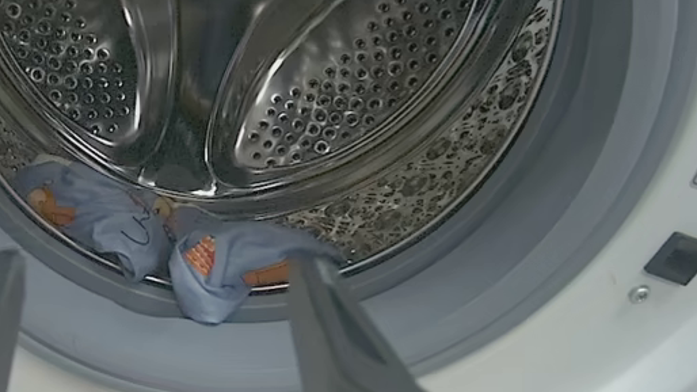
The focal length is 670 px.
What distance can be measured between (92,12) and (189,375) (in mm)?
371

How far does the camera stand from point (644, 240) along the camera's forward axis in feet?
1.044

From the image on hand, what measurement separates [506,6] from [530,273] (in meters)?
0.354

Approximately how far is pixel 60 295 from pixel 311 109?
358 mm

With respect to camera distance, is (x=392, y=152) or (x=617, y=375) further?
(x=392, y=152)

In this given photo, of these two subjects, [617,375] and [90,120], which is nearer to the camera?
[617,375]

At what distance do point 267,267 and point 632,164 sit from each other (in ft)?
0.648

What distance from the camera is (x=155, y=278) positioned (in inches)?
14.93

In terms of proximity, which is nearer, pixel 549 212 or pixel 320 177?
pixel 549 212

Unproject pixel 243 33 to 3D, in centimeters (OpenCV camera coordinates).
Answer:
(-9.3, -14.6, 59.6)

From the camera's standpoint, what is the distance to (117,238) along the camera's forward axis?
367mm

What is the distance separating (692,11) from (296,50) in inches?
15.46

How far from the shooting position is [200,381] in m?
0.341

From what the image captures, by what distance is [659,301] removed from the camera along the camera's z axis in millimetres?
337

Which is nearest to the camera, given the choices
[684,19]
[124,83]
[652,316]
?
[684,19]

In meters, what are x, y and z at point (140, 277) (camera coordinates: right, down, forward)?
(-0.119, 0.048, 0.372)

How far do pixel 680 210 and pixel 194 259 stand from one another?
9.08 inches

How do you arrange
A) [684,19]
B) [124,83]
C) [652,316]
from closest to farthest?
1. [684,19]
2. [652,316]
3. [124,83]

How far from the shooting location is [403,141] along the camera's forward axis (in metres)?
0.670

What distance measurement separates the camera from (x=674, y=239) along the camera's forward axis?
32.0 cm

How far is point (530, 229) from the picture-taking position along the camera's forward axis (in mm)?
319

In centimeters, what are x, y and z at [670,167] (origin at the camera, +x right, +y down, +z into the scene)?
(12.4, -1.1, 30.0)

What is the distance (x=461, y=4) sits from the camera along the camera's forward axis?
0.613 metres
